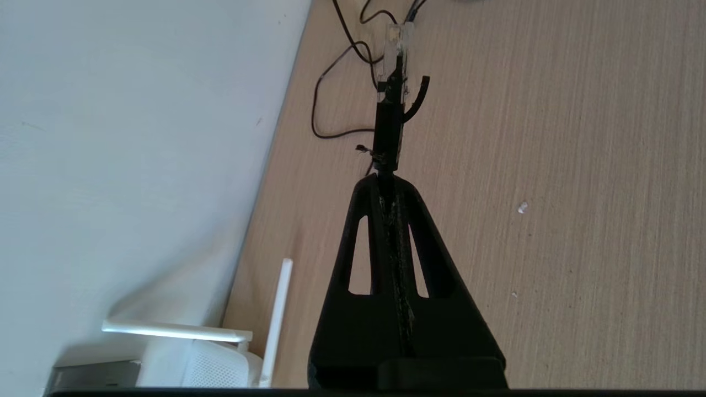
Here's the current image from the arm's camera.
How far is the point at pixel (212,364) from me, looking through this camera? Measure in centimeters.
44.2
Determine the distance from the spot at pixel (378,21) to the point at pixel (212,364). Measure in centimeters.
50.4
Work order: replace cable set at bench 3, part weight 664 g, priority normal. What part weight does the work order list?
664 g
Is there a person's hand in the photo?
No, there isn't.
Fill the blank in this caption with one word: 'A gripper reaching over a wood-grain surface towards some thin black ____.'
Cables
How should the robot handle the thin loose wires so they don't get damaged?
Grip them gently and lift slowly, without yanking or snagging them.
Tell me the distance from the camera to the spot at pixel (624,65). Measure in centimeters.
31.7
